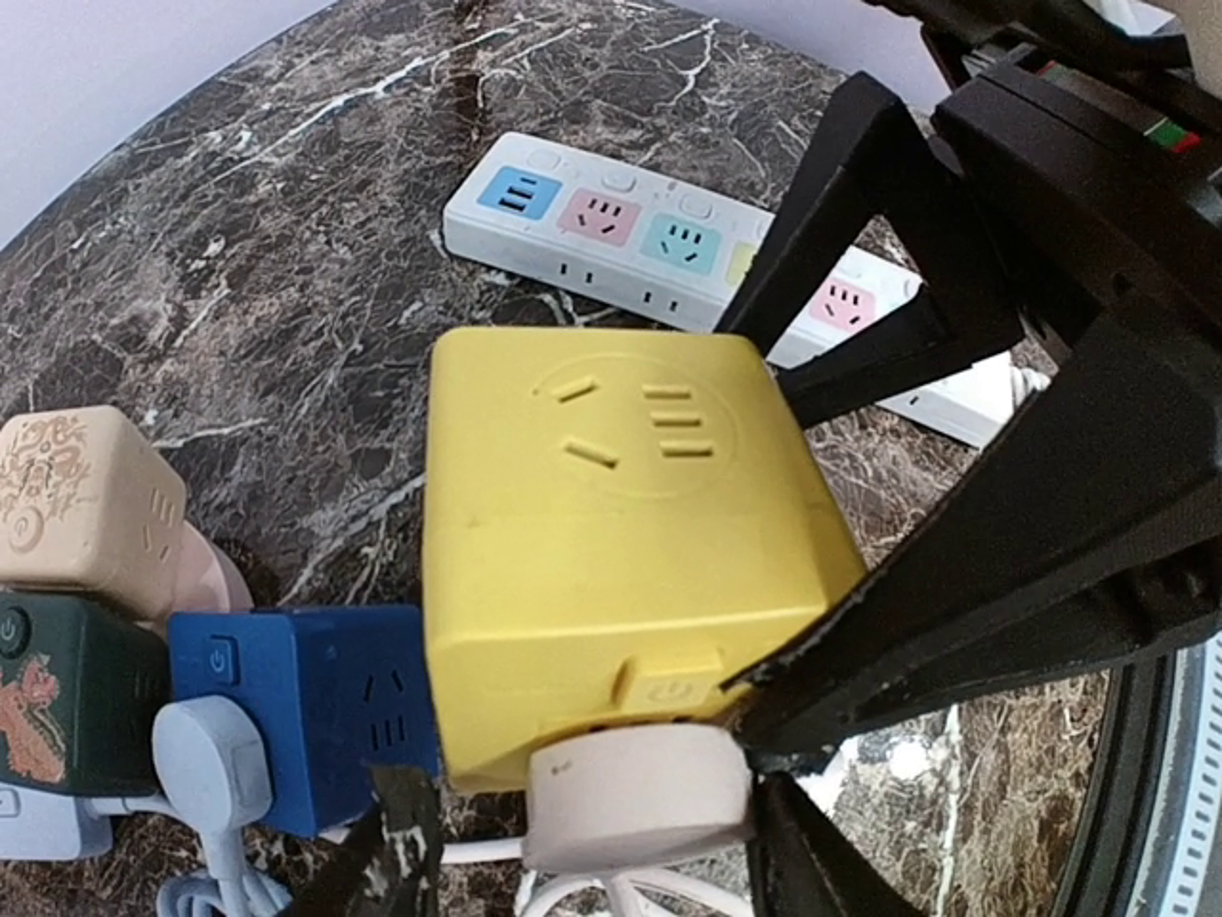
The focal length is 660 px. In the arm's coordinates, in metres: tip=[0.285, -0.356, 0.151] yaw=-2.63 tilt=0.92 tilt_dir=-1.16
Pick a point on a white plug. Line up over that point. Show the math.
White plug: at (631, 799)
Spot straight below the gripper: (610, 809)
Gap right in the picture ~ 0.000 m
Gap up in the picture ~ 0.002 m
Picture right, in the arm's axes = (cos(yaw), sin(yaw)) = (cos(-2.63), sin(-2.63)) = (-0.872, -0.490)
Picture up, in the arm's axes = (-sin(yaw), cos(yaw)) = (0.490, -0.872)
Move = gap right * picture right + gap up * picture up = 0.000 * (-0.872, -0.490) + 0.002 * (0.490, -0.872) = (0.001, -0.002) m
New position = tip + move = (0.285, -0.356) + (0.001, -0.002) = (0.286, -0.358) m
Distance to move = sqrt(0.001**2 + (-0.002)**2) = 0.002 m
Lined up before moving (within 0.02 m)? 0.002 < 0.02, so yes
